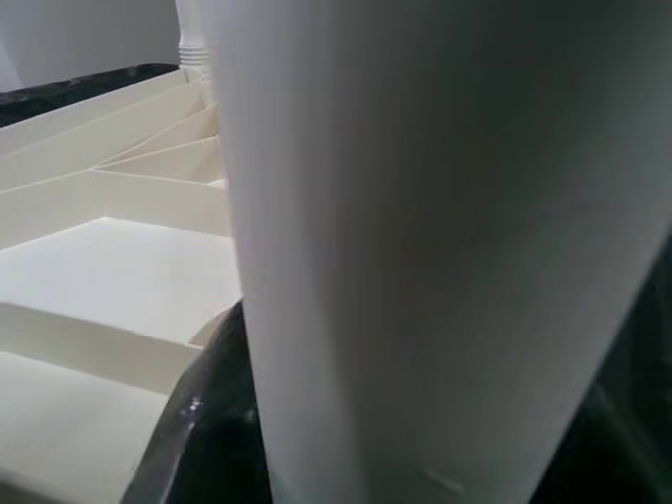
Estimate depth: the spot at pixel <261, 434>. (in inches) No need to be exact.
2
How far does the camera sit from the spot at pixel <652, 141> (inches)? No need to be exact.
2
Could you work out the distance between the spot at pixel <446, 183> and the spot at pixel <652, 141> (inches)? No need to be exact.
1
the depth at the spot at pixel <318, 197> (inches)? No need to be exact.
2
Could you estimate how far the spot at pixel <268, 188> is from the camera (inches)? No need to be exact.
2
